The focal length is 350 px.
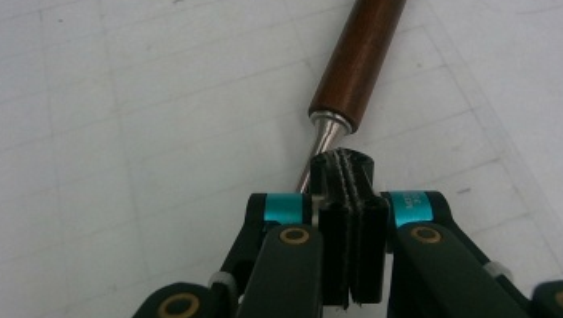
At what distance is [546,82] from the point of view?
0.388 feet

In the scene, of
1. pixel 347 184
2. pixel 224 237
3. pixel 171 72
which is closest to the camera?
pixel 347 184

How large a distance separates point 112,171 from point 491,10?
5.97 inches

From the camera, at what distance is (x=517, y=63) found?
4.81 inches

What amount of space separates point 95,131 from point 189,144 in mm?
34

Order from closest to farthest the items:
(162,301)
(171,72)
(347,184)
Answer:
(162,301)
(347,184)
(171,72)

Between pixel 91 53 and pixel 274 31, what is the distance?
0.228ft

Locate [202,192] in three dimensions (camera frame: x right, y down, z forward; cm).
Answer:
(-2.5, 1.1, 11.3)

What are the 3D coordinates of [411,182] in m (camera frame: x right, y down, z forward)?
(0.042, 0.008, 0.109)

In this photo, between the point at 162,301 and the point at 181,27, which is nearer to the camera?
the point at 162,301

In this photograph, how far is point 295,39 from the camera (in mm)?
132

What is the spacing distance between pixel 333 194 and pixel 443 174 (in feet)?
0.173

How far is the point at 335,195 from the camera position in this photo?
7.5 centimetres

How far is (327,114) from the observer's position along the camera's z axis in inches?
4.04

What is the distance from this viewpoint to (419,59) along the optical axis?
12.5 cm

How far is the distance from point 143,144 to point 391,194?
0.278 ft

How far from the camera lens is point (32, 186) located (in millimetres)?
118

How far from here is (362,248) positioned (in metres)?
0.072

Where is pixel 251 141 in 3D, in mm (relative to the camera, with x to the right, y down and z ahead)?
(-10, -6, 118)

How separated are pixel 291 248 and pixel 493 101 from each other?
0.097m

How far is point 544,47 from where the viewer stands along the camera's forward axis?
0.406 ft

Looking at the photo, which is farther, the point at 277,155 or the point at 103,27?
the point at 103,27

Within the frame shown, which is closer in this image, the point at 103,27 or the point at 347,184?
the point at 347,184
